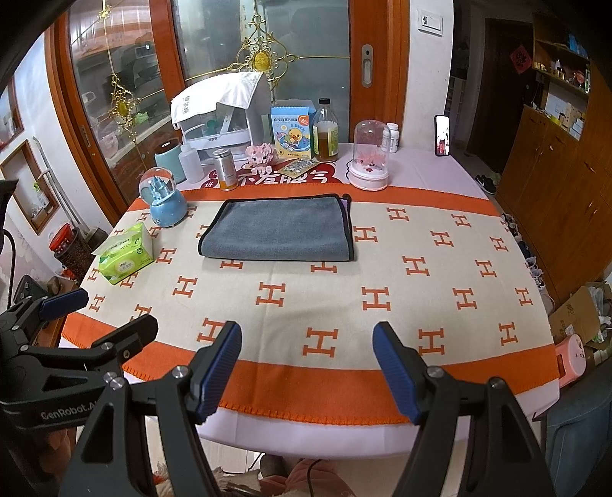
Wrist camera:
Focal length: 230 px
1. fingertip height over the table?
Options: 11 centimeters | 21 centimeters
21 centimeters
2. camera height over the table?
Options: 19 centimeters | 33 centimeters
33 centimeters
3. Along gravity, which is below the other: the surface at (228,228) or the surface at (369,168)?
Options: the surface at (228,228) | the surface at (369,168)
the surface at (228,228)
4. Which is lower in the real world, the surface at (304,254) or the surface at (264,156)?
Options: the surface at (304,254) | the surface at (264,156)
the surface at (304,254)
